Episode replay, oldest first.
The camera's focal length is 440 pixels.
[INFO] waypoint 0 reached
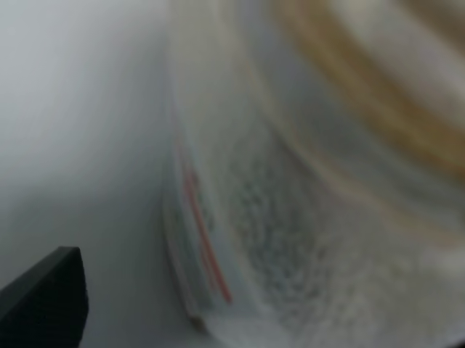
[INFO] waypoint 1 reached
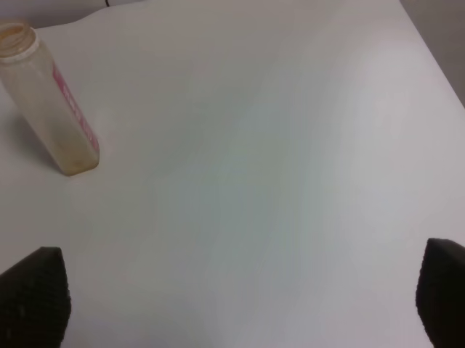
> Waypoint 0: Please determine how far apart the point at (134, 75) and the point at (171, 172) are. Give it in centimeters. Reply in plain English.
As the crow flies, the point at (134, 75) to the point at (171, 172) is 3.7 centimetres.
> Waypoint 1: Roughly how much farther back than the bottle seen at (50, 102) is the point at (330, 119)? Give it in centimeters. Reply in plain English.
The distance from the camera to the point at (330, 119) minus the distance to the bottle seen at (50, 102) comes out to 10.1 centimetres.
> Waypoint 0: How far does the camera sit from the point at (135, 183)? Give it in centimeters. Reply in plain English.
The point at (135, 183) appears at a camera distance of 13.8 centimetres.
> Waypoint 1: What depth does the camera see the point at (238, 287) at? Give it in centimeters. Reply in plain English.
The point at (238, 287) is at a depth of 35.5 centimetres.
